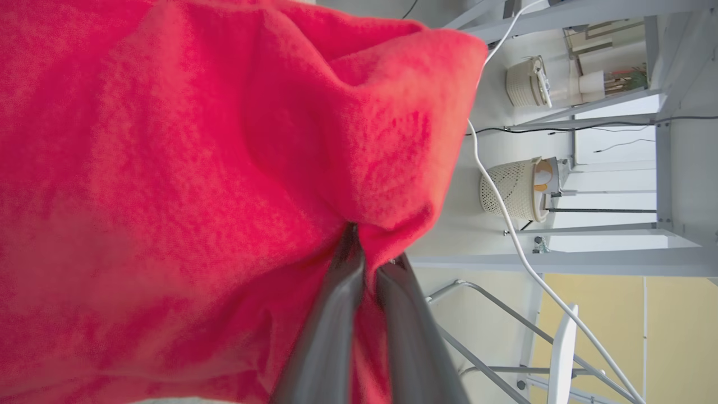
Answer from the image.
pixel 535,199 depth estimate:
0.92 m.
